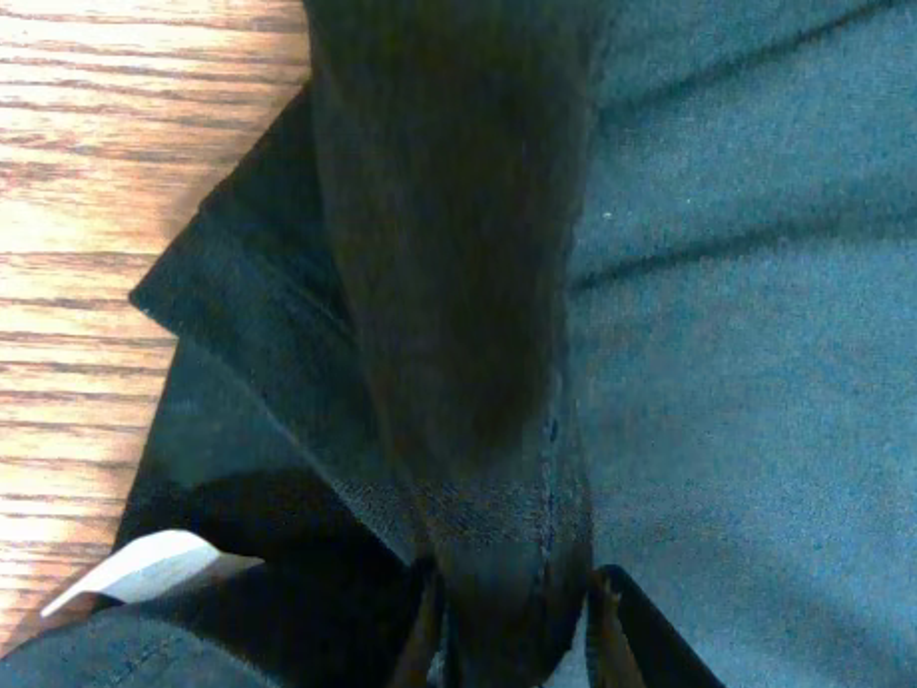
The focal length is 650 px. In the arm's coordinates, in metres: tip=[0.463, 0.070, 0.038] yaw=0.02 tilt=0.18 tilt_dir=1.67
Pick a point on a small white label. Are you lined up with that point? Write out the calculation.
Small white label: pixel (170, 561)
Spot straight below the gripper: (523, 465)
Gap right in the picture ~ -0.071 m
Gap up in the picture ~ -0.018 m
Picture right, in the arm's axes = (cos(yaw), sin(yaw)) = (cos(0.02), sin(0.02)) = (1.000, 0.020)
Picture up, in the arm's axes = (-sin(yaw), cos(yaw)) = (-0.020, 1.000)
Move = gap right * picture right + gap up * picture up = -0.071 * (1.000, 0.020) + (-0.018) * (-0.020, 1.000) = (-0.071, -0.019) m
Target = tip + move = (0.463, 0.070) + (-0.071, -0.019) = (0.392, 0.051) m
Distance to move = sqrt((-0.071)**2 + (-0.019)**2) = 0.073 m
Lined up (within 0.02 m)? 0.073 >= 0.02, so no
